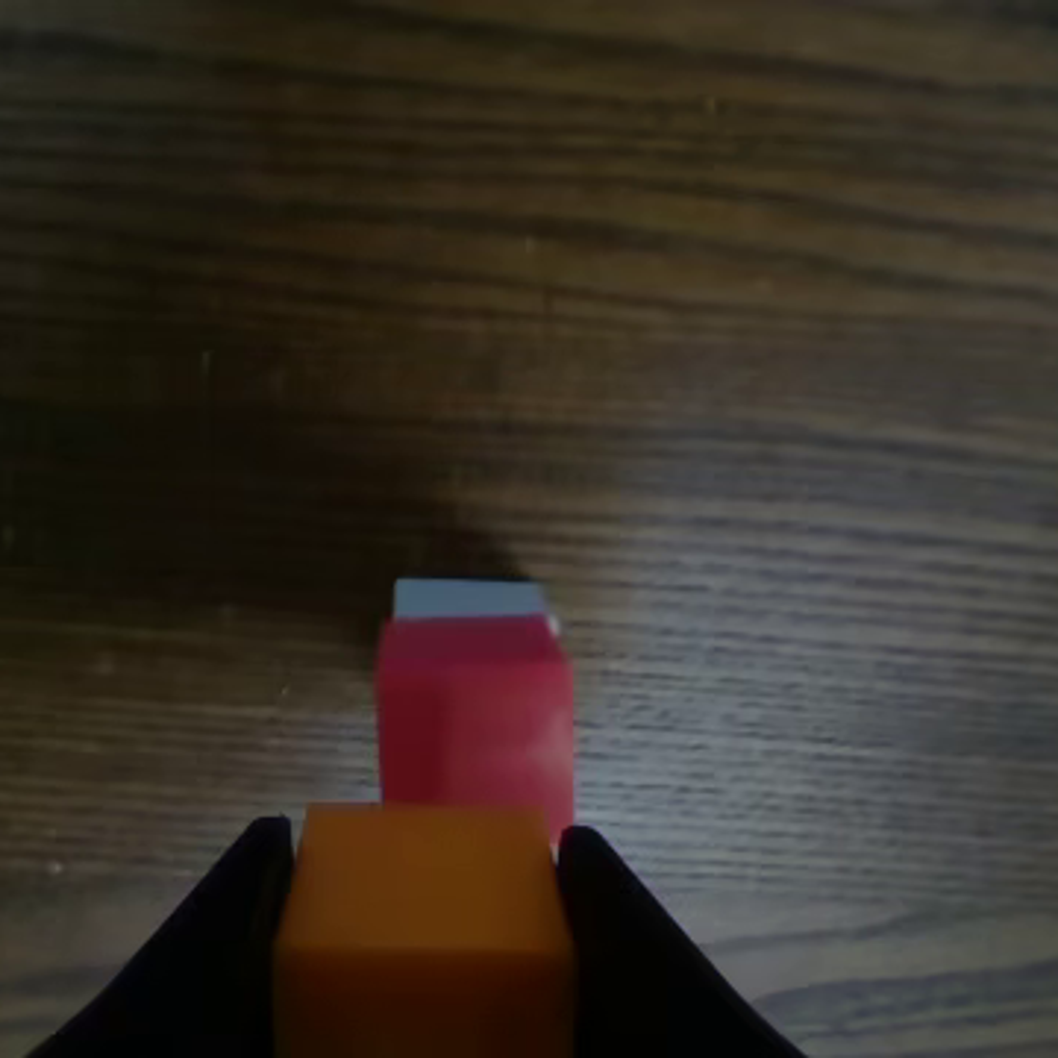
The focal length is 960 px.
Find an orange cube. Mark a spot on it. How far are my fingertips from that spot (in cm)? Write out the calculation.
Where the fingertips would meet: at (413, 884), depth ≈ 9.6 cm
Orange cube: at (421, 938), depth ≈ 8.0 cm
Forward = object depth − fingertip depth = 8.0 − 9.6 = -1.6 cm
Right of the fingertips ≈ 0.1 cm
Down from the fingertips ≈ -0.1 cm
Straight-line distance = √(forward² + right² + down²) = √((-1.6)² + 0.1² + (-0.1)²) = 1.6 cm
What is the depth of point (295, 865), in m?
0.092
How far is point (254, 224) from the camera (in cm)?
16.5
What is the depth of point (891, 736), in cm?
17.9
